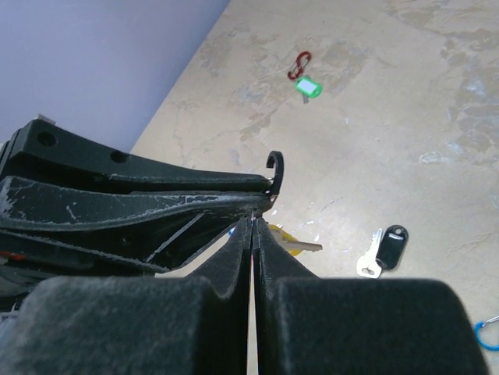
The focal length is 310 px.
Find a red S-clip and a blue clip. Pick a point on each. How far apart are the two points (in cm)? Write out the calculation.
Red S-clip: at (295, 72), depth ≈ 47.7 cm
Blue clip: at (480, 324), depth ≈ 25.4 cm
Difference across the image ≈ 32.4 cm
Depth difference = 47.7 - 25.4 = 22.3 cm
Distance = √(difference across the image² + depth difference²) = √(32.4² + 22.3²) = 39.3 cm
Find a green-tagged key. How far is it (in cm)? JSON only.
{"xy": [309, 87], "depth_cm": 44.7}
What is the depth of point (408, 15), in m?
0.40
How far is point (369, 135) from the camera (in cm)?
37.3
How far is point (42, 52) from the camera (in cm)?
53.2
